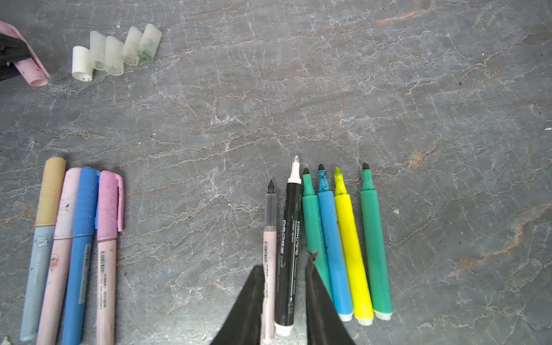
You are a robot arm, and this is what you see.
The bench at (418, 104) lies at roughly 21.8 cm from the camera.
From where the picture was taken, point (80, 259) is about 16.3 cm away.
Comparing how far point (494, 121) and point (483, 315) are from the camera, the nearer is point (483, 315).
Relative to the camera, point (124, 143) sits at a depth of 19.7 cm.
In the real scene, point (502, 205) and point (509, 34) are separated by 21.2 cm, point to point.
